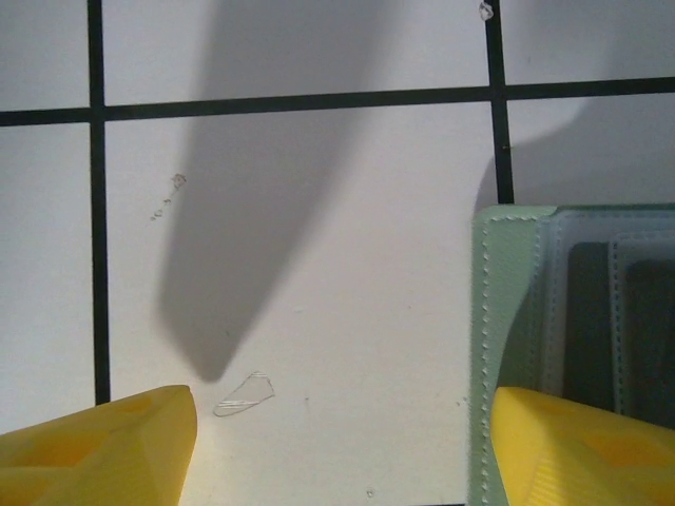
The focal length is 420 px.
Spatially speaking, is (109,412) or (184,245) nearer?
(109,412)

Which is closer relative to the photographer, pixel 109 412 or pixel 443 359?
pixel 109 412

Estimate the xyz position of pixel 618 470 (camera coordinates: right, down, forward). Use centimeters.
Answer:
(4.2, 3.2, 6.1)

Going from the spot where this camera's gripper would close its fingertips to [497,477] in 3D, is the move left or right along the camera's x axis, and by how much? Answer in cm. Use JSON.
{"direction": "right", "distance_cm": 3.6}

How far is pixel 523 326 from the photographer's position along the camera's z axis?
0.315ft

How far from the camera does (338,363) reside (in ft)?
0.327

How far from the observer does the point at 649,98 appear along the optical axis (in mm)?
101

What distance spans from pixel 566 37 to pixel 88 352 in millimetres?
141

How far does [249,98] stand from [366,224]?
0.139ft

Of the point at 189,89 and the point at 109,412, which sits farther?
the point at 189,89

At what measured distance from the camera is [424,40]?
0.338 ft

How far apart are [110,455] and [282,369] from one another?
43 millimetres

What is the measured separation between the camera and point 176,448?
0.280ft

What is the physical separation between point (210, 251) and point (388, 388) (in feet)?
0.177

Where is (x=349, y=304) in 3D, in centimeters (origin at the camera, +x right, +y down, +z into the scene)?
(0.3, 1.2, 10.0)

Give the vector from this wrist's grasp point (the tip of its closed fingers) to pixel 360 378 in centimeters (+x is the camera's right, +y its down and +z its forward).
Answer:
(0.4, -0.5, 0.6)

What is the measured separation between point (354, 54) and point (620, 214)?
0.073 m

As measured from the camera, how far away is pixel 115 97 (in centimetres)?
10.3

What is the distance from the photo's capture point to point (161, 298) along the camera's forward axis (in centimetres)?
10.1

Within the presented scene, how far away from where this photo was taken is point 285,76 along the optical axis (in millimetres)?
103

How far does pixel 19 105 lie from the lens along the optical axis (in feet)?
0.340

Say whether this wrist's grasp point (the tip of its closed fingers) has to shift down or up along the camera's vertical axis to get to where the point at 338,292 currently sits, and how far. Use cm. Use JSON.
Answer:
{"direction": "up", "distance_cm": 2.5}

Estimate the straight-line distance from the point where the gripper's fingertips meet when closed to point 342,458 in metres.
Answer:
0.015

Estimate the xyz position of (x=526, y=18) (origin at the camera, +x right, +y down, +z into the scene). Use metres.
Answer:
(0.048, -0.059, 0.103)

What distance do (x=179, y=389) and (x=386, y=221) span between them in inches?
2.33
